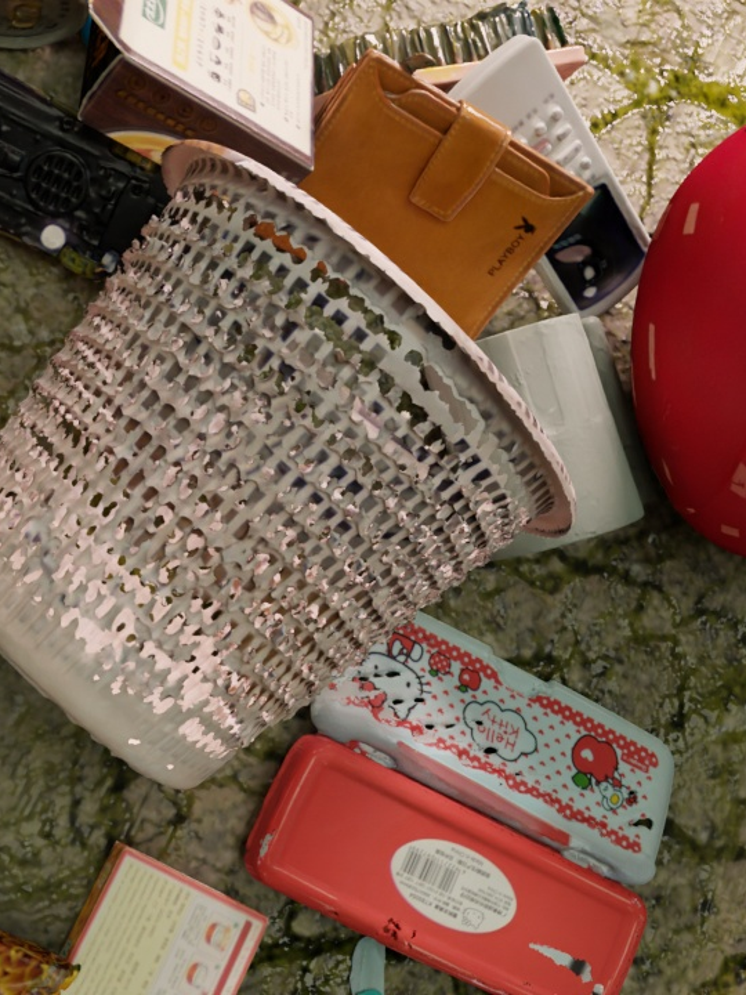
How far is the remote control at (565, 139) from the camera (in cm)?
64.2
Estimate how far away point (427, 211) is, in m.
0.59
